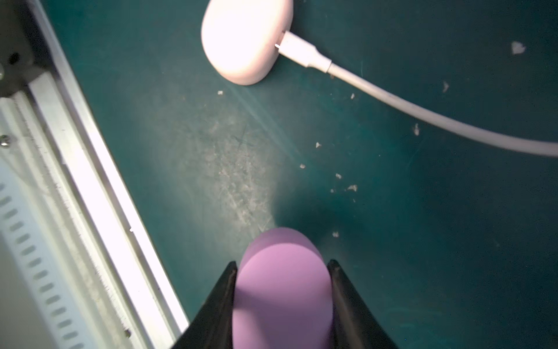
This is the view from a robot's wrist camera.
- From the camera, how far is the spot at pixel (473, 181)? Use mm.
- 116 millimetres
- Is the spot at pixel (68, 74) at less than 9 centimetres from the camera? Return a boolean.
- false
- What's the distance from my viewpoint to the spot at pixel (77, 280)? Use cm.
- 16.3 centimetres
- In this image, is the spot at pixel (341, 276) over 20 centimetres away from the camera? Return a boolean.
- false
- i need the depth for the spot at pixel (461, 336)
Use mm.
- 126 millimetres
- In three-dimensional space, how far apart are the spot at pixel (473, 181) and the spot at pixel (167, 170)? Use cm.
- 19.9 centimetres
